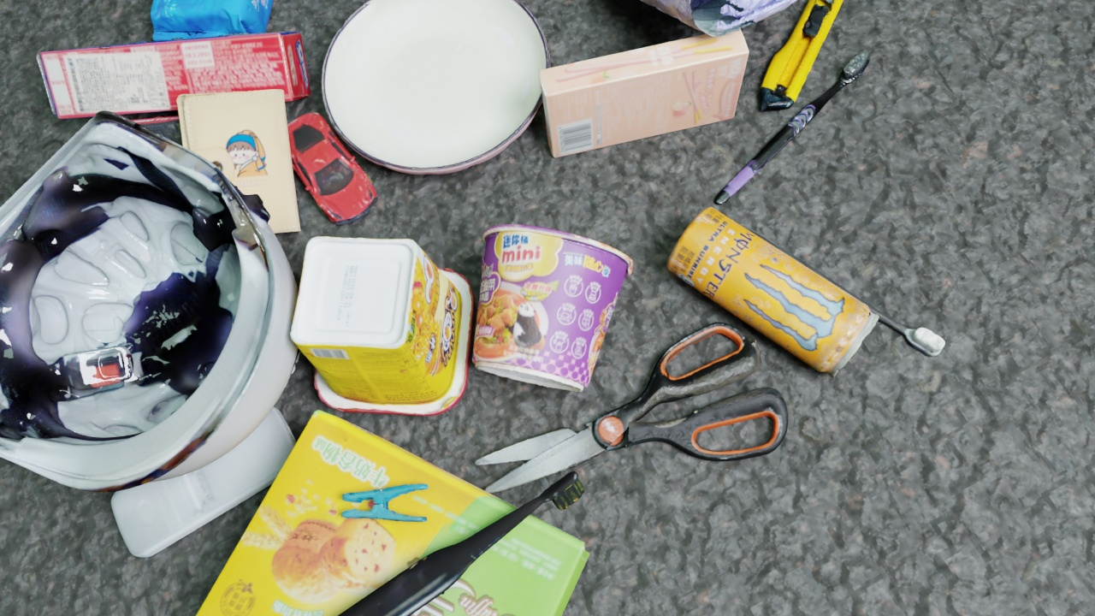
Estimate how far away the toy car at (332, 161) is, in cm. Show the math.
Opposite edges: (290, 122), (361, 216)
Actual size ≈ 9.8 cm
Size in the image = √((361 - 290)² + (216 - 122)²) = 118 px
Focal length ≈ 780 px
Distance = focal length · actual size / size in the image = 780 · 9.8 / 118 = 64.8 cm
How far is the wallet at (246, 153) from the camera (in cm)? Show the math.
Opposite edges: (274, 89), (275, 233)
Actual size ≈ 11.5 cm
Size in the image = √((275 - 274)² + (233 - 89)²) = 144 px
Distance = focal length · actual size / size in the image = 780 · 11.5 / 144 = 62.3 cm
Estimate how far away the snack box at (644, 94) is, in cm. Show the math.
Opposite edges: (543, 113), (745, 69)
Actual size ≈ 16.4 cm
Size in the image = √((745 - 543)² + (113 - 69)²) = 207 px
Distance = focal length · actual size / size in the image = 780 · 16.4 / 207 = 61.8 cm
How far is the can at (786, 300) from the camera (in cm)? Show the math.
Opposite edges: (683, 231), (859, 347)
Actual size ≈ 15.5 cm
Size in the image = √((859 - 683)² + (347 - 231)²) = 211 px
Distance = focal length · actual size / size in the image = 780 · 15.5 / 211 = 57.3 cm
